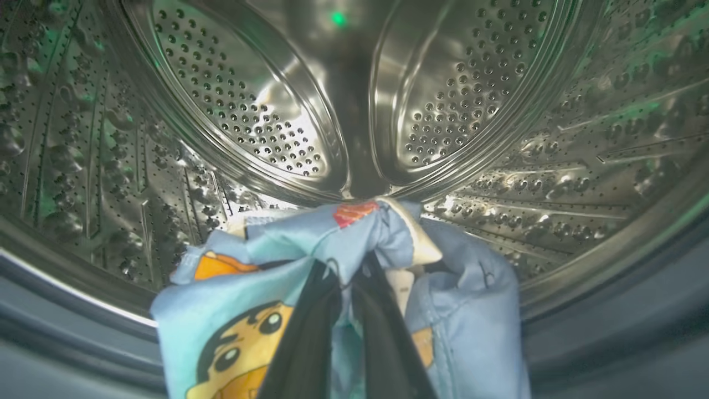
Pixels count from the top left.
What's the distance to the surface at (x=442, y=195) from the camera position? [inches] 13.8 inches, roughly.
